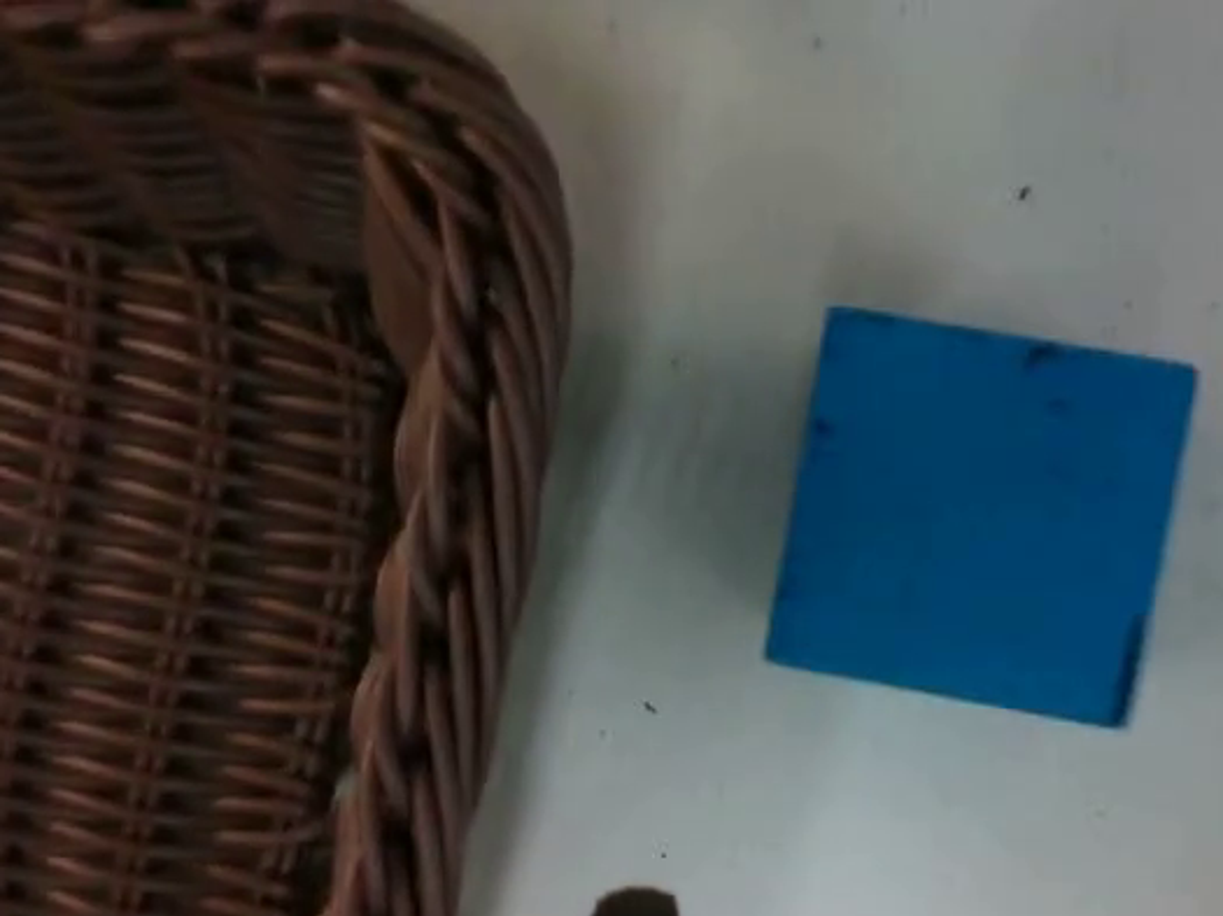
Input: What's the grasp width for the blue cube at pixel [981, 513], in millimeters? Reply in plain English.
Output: The width of the blue cube at pixel [981, 513] is 49mm.
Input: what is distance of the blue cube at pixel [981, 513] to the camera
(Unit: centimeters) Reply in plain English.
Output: The estimated depth of the blue cube at pixel [981, 513] from the camera is 18.8cm.
